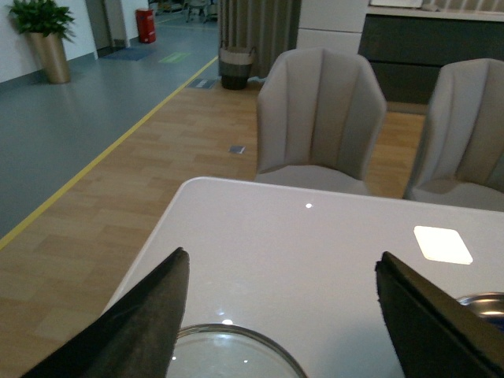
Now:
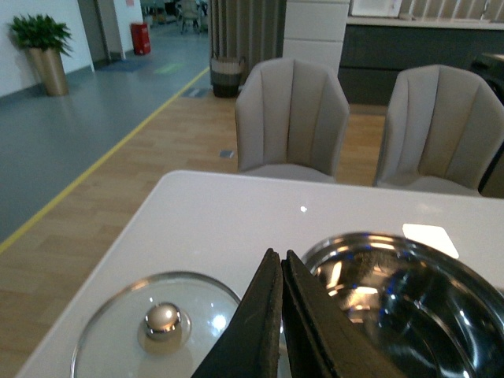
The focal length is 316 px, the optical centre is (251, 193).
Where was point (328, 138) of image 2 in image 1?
[360, 138]
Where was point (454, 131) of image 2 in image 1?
[502, 133]
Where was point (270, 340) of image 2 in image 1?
on the gripper
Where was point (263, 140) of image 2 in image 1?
[285, 138]
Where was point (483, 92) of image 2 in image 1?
out of view
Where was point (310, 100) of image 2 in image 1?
[340, 95]
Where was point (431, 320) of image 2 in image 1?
out of view
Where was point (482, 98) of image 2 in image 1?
out of view
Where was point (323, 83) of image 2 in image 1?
[356, 77]
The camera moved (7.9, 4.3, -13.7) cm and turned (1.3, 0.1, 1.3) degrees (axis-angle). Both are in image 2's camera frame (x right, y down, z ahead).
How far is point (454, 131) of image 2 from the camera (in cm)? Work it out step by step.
In image 1: (502, 133)
Lens distortion: small
Without the rotation = (502, 133) rotated by (-1.3, -0.1, -1.3) degrees = (499, 135)
Parallax in x = 499 - 454 = 45 px
Pixels from centre = 499 - 251 = 248 px
Depth = (focal length * move right - pixels from centre * move ahead) / parallax = (316 * 7.9 - 248 * (-13.7)) / 45 = (2496.4 - (-3397.6)) / 45 = 5894 / 45 = 131.0 cm
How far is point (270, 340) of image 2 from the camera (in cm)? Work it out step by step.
In image 1: it moves with the camera, so can't triangulate
Estimated depth ~ 6.3 cm
